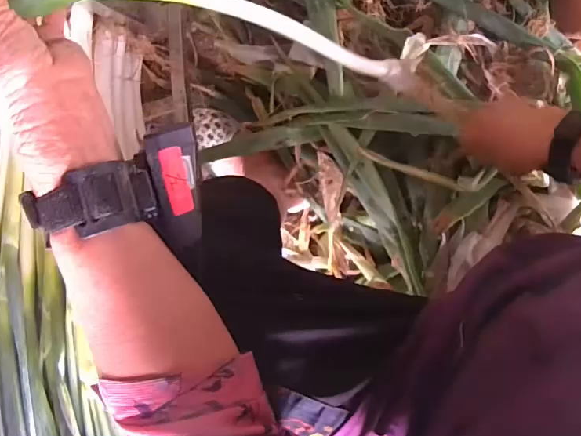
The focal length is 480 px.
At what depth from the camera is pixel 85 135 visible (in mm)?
248

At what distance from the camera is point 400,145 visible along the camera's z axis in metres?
0.636

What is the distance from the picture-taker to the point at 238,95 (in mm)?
745

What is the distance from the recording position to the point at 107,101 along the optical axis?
0.525 m

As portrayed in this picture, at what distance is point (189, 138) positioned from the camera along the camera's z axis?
274mm

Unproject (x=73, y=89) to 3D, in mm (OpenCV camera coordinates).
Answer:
(-127, -69, 247)

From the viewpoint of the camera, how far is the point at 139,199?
27.1 centimetres

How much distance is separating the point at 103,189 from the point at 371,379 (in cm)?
23.2

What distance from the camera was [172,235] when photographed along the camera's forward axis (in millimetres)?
280

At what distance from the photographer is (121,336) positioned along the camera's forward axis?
0.815 ft

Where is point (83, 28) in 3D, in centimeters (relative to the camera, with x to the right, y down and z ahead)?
(-24.2, -20.2, 47.4)

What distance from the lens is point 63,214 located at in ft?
0.779

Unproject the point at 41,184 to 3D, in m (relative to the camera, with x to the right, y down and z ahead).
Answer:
(-0.138, -0.017, 0.239)
